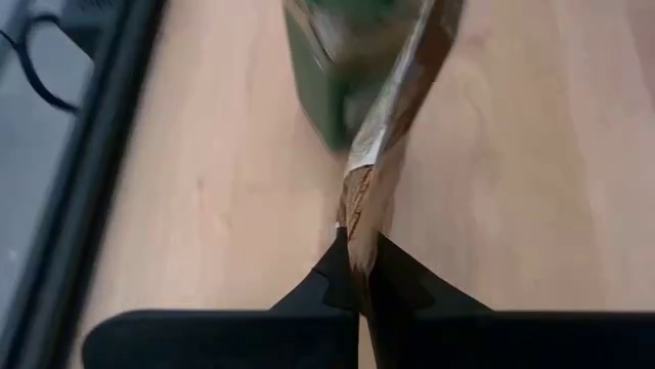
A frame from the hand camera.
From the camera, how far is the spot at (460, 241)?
Looks like 164 millimeters.
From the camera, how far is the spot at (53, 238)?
Looks like 150 millimeters.
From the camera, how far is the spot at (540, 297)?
Looks like 155 millimeters.
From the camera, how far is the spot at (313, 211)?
Looks like 169 millimeters.
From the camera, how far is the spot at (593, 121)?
Looks like 183 millimeters.
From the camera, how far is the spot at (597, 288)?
Looks like 156 millimeters.
